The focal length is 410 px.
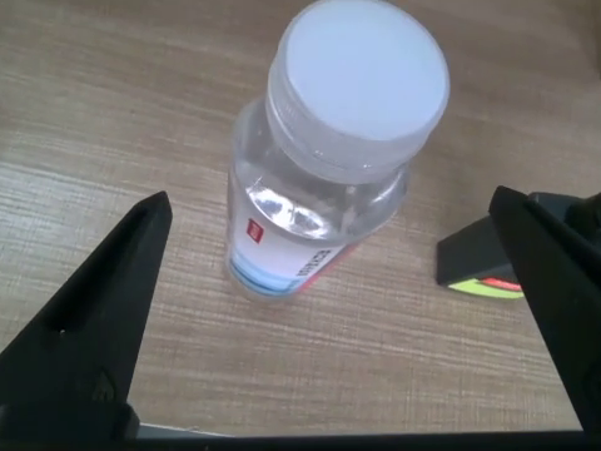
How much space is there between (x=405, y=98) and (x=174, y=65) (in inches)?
10.50

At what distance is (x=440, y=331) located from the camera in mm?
287

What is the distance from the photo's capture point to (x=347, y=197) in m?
0.115

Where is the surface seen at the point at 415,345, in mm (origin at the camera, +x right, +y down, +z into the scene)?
(79, 82, 281)

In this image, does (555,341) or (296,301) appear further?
(296,301)

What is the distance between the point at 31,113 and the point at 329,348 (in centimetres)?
25.9

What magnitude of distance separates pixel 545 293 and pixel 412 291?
20.1cm

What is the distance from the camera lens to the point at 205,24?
32.9 cm

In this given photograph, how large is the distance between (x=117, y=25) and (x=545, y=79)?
0.375m

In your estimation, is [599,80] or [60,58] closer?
[60,58]

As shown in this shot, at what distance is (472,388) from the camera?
27.9 cm

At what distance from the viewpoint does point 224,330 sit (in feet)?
0.853

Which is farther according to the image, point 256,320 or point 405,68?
point 256,320

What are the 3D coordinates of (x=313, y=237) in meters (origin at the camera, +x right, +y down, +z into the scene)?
(0.004, 0.004, 0.124)

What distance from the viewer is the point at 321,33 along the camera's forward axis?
9.2 cm

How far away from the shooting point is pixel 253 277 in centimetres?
19.3

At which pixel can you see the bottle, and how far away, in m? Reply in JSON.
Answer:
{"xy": [328, 163], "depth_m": 0.099}

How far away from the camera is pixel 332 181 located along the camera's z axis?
0.352 feet
